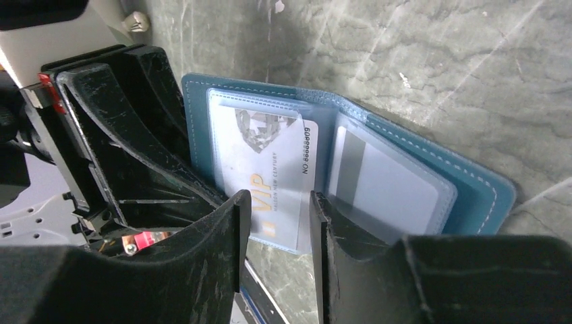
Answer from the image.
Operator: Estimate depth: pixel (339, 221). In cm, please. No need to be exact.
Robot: approx. 10 cm
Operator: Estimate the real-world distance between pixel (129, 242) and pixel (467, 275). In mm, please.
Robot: approx. 466 mm
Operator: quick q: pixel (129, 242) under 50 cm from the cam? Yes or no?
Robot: yes
